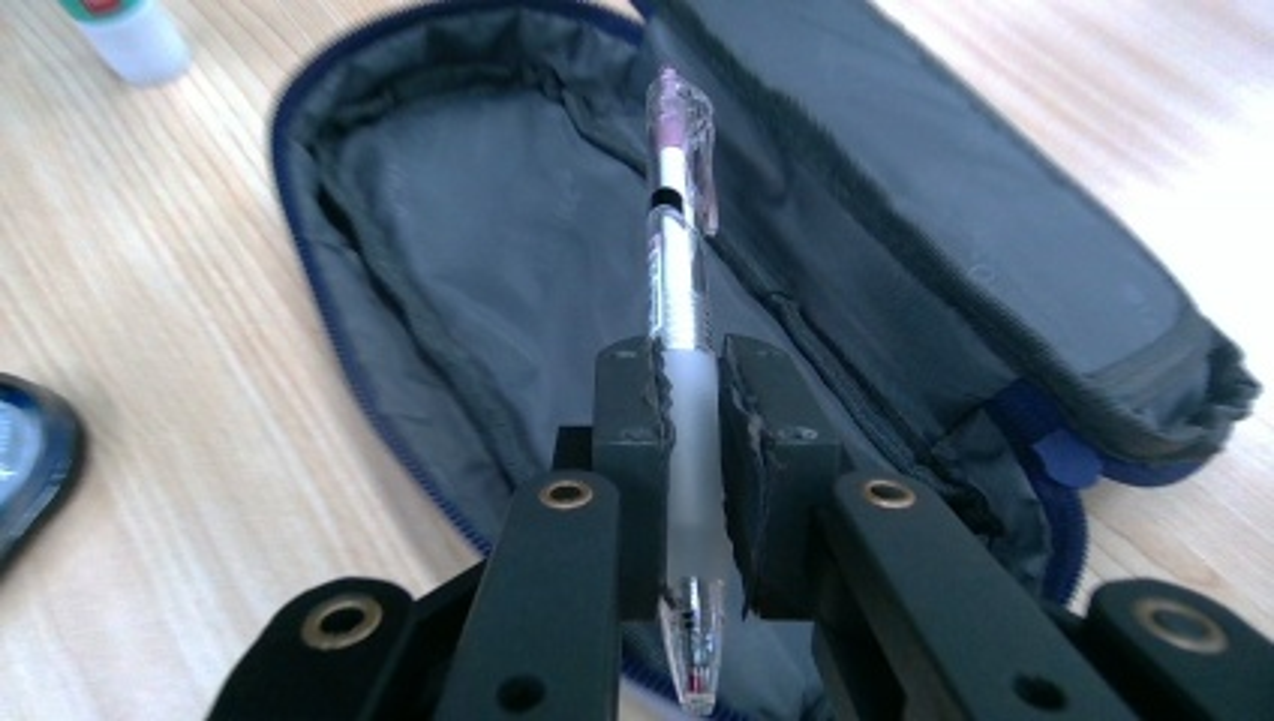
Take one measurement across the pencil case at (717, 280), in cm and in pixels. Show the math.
True size ≈ 23.4 cm
Endpoints: (295, 244), (1208, 322)
Size in pixels = √((1208 - 295)² + (322 - 244)²) = 916 px
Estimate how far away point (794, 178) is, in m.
0.175
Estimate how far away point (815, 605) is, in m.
0.078
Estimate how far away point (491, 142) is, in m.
0.209
